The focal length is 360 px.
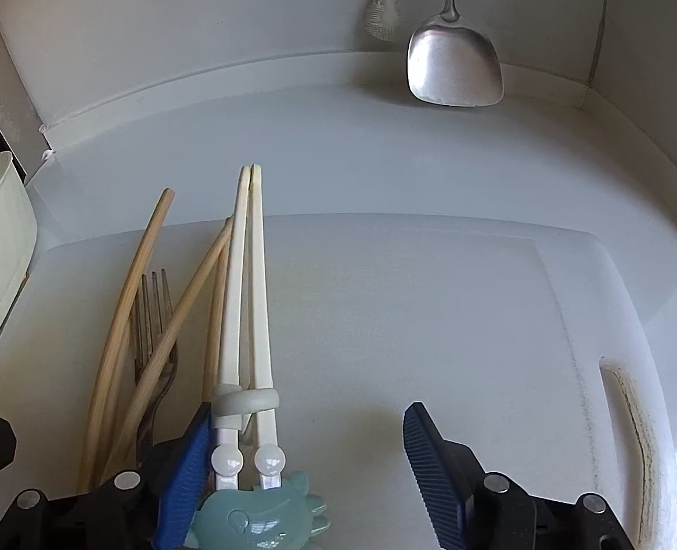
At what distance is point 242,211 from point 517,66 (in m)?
0.399

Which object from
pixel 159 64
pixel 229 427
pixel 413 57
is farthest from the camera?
pixel 159 64

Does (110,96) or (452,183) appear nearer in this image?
(452,183)

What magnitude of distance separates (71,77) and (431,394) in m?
0.522

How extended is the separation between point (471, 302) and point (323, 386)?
77 millimetres

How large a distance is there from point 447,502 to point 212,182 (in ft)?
0.794

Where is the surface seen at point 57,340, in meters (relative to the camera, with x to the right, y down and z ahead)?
(-0.156, 0.030, 0.152)

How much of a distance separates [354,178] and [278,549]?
0.697 feet

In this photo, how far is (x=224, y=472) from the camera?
8.1cm

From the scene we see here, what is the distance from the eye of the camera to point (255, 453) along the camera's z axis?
8.6 centimetres

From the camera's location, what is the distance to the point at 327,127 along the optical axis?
0.944 ft

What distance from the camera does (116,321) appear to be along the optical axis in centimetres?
13.3

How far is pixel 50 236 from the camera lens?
0.231 metres

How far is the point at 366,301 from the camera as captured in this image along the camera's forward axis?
0.515 feet

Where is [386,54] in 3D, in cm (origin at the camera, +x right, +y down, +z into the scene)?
(5.6, -24.6, 34.1)

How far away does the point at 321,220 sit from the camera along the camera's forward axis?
0.636 ft

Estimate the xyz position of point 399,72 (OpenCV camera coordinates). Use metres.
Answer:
(0.071, -0.230, 0.354)

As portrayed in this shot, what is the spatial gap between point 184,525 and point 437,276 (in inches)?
5.65

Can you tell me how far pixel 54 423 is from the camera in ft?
0.394

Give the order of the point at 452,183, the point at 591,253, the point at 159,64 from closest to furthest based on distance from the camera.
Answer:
the point at 591,253
the point at 452,183
the point at 159,64

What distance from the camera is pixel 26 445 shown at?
111mm

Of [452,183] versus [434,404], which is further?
[452,183]

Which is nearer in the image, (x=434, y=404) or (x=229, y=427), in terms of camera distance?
(x=229, y=427)
